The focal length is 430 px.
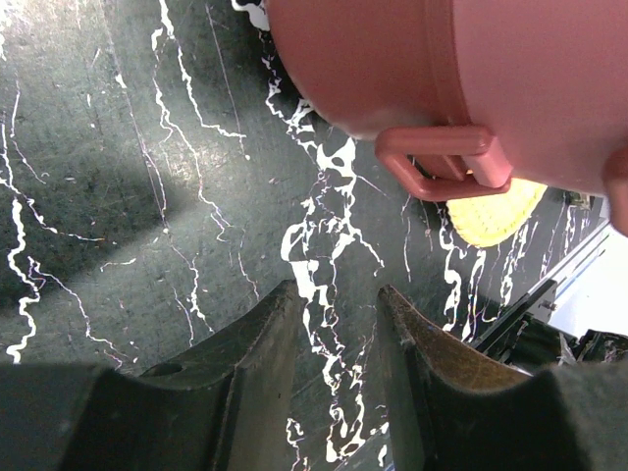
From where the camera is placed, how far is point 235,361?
0.081 metres

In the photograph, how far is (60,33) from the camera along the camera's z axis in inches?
5.44

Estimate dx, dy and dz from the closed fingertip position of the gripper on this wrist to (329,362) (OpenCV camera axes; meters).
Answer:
(0.003, 0.065, 0.131)

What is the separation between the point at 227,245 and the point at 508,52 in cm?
14.3

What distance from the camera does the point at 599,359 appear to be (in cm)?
41.3

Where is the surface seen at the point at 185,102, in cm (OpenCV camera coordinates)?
(-5.0, -5.2, 17.0)

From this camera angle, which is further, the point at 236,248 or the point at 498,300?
the point at 498,300

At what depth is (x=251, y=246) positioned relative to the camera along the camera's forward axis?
21.0 centimetres

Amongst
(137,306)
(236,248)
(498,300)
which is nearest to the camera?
(137,306)

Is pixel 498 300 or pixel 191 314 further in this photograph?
pixel 498 300

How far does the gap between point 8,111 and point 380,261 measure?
20.8 cm

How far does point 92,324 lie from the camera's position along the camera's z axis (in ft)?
0.566

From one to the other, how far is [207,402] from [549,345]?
0.501 m

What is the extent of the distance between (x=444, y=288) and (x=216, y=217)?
22.7 cm

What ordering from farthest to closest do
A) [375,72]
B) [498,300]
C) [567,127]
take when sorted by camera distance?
[498,300]
[375,72]
[567,127]

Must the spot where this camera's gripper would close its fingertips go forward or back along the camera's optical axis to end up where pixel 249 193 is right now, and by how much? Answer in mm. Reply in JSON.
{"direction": "forward", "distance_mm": 52}

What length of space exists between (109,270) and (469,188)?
13.9cm

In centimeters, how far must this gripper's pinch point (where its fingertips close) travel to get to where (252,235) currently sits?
7.3

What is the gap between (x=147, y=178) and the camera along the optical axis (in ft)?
0.555

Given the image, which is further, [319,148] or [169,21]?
[319,148]

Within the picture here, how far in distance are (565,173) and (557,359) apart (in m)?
0.419

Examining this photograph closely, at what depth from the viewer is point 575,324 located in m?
0.685

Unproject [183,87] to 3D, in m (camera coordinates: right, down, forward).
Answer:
(-0.050, -0.057, 0.167)

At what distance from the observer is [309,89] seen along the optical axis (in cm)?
17.6

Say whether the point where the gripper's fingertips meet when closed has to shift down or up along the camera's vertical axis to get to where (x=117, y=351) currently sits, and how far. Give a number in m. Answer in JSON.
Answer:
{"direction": "down", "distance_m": 0.030}

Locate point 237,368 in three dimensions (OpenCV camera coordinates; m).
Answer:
(-0.013, 0.023, 0.075)

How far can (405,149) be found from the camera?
0.129 m
